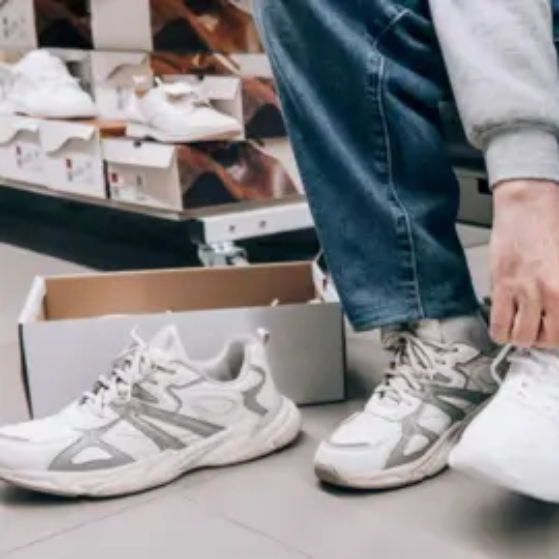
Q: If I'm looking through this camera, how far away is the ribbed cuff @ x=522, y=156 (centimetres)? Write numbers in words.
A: one hundred forty centimetres
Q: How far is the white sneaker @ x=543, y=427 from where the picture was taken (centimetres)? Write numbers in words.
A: one hundred forty-two centimetres
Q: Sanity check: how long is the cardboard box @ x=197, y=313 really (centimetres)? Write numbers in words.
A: thirty-seven centimetres
